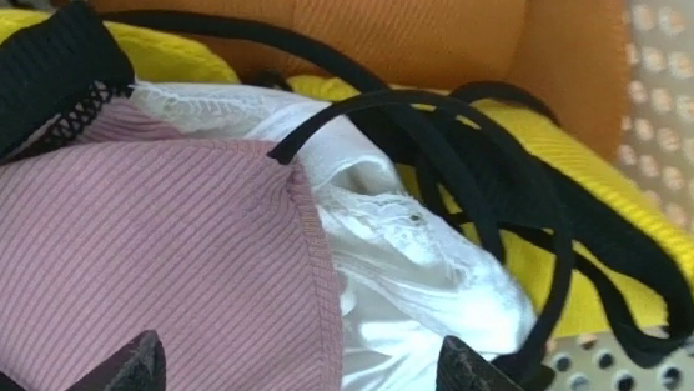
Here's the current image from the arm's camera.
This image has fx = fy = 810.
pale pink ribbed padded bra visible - yes
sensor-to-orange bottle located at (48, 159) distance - not in view
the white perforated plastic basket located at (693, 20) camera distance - 0.193 metres
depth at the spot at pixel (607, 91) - 0.227 metres
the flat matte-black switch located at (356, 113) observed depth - flat matte-black switch not visible
